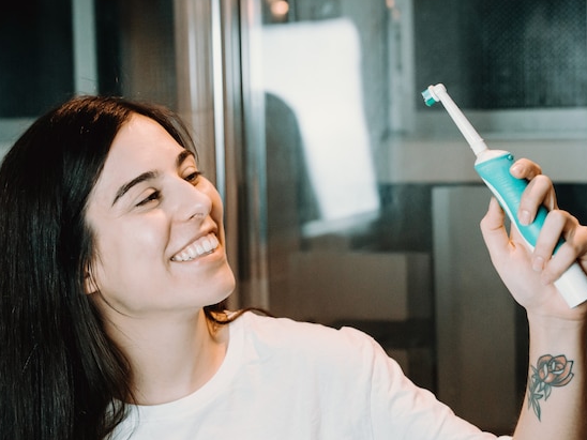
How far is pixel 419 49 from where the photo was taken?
1.98 m

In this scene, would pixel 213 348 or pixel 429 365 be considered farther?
pixel 429 365

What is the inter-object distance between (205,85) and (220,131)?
0.12 m

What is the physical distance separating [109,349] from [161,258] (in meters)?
0.19

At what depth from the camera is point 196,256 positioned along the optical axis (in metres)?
1.25

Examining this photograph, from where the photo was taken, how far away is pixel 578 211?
1.88 metres

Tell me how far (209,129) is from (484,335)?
813 mm

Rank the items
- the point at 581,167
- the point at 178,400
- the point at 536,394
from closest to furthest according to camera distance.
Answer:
the point at 536,394 → the point at 178,400 → the point at 581,167

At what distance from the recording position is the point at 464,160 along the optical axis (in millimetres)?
1964

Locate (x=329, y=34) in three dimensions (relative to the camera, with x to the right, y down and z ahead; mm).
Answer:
(83, -429, 2064)

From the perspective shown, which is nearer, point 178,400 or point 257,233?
point 178,400

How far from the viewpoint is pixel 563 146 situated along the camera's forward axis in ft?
6.18

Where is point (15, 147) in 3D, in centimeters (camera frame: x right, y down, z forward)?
(-41, -11, 132)

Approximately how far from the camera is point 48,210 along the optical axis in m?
1.26

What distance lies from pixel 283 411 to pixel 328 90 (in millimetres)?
975

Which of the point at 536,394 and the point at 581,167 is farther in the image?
the point at 581,167

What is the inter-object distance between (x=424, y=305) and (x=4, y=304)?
3.39 feet

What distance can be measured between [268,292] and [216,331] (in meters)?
0.77

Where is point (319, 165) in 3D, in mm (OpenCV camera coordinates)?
(62, -128, 2092)

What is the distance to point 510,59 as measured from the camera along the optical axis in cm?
190

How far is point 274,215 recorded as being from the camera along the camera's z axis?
215 cm

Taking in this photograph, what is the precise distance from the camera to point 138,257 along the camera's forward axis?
1247 mm

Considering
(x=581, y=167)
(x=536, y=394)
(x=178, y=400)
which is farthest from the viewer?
(x=581, y=167)
